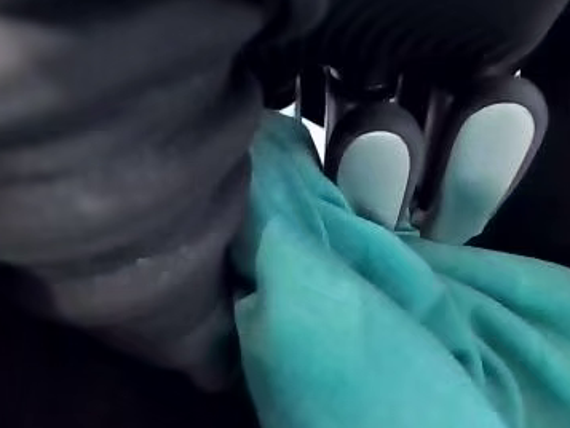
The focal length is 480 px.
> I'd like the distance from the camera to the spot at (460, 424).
approx. 7.6 cm
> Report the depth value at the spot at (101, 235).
approx. 5.9 cm
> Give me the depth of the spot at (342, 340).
approx. 7.6 cm
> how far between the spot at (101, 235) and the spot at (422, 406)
approx. 5.5 cm
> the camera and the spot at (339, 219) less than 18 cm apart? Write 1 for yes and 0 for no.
1
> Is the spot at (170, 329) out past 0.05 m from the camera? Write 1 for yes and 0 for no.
1
